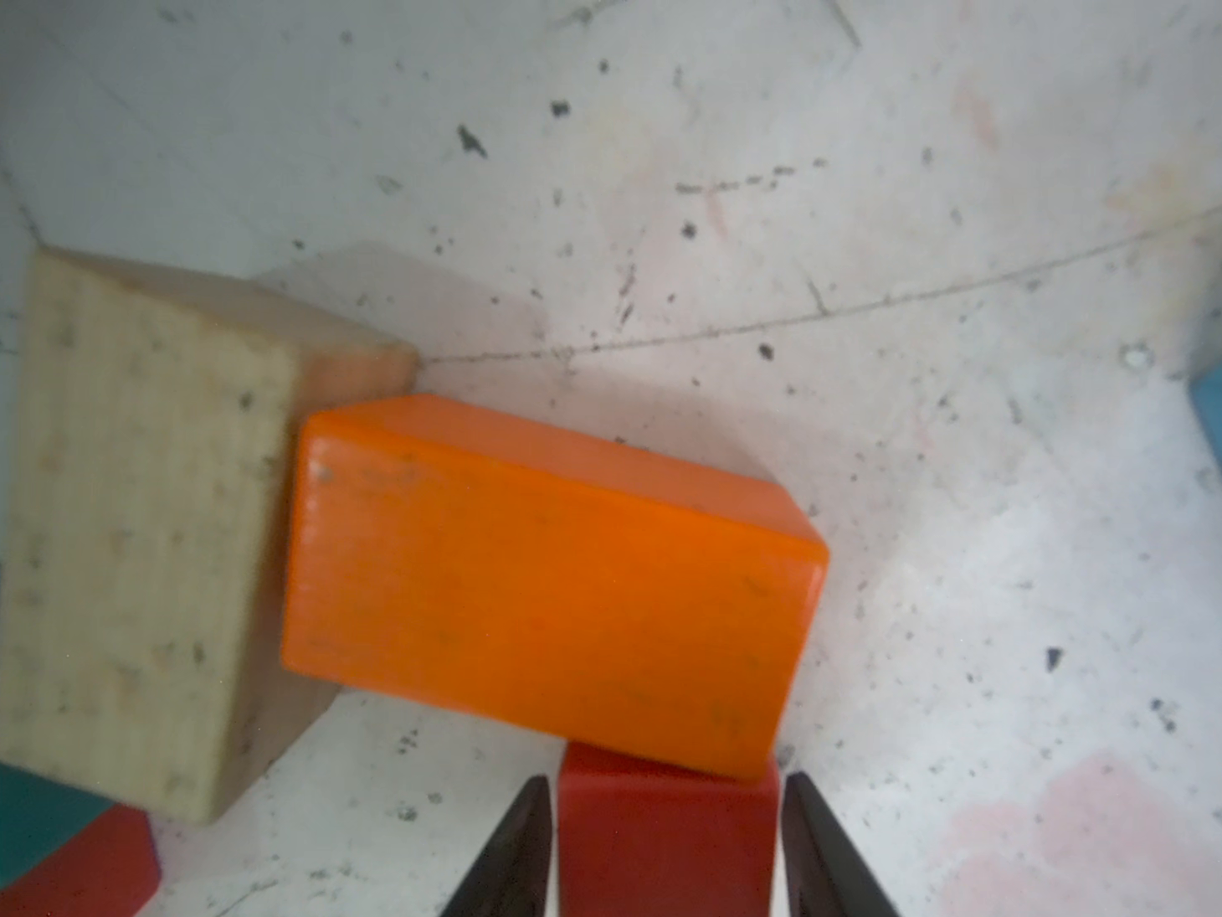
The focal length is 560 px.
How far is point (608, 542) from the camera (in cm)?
6.1
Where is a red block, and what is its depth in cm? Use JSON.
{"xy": [664, 868], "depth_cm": 7.2}
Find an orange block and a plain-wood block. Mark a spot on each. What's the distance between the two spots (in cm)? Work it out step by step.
Orange block: pixel (546, 592), depth ≈ 6.3 cm
Plain-wood block: pixel (136, 538), depth ≈ 6.2 cm
Gap across the image ≈ 4.6 cm
Depth gap = 6.3 − 6.2 = 0.1 cm
Straight-line distance = √(gap across the image² + depth gap²) = √(4.6² + 0.1²) = 4.6 cm
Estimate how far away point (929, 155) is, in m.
0.080
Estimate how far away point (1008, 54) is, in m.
0.077
